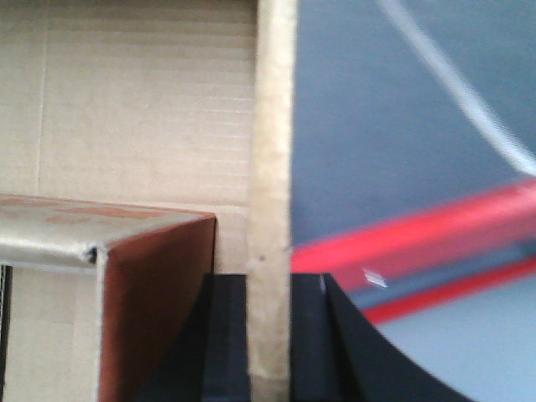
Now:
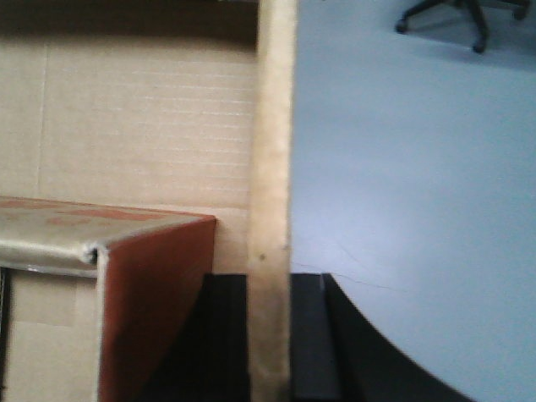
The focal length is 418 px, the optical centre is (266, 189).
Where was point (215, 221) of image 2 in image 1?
[215, 218]
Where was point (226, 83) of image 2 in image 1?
[224, 78]
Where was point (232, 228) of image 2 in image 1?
[233, 226]
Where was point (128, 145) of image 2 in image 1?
[124, 142]
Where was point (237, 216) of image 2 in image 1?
[235, 214]
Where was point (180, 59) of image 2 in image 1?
[177, 54]
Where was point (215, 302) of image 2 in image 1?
on the gripper
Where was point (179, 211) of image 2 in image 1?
[176, 208]
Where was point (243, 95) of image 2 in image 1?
[242, 90]
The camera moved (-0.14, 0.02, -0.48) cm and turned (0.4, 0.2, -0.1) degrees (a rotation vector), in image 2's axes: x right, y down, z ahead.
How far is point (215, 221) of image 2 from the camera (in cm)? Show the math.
In image 1: (215, 218)
Lens distortion: small
Without the rotation = (215, 218) rotated by (-0.4, -0.2, 0.1) degrees = (213, 221)
Shift in x = 213 - 215 = -2 px, too small to triangulate
Depth ≈ 25.1 cm
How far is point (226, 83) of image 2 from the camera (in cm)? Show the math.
In image 1: (224, 78)
Lens distortion: small
Without the rotation = (224, 78) rotated by (-0.4, -0.2, 0.1) degrees = (223, 81)
Shift in x = 223 - 226 = -3 px, too small to triangulate
Depth ≈ 26.5 cm
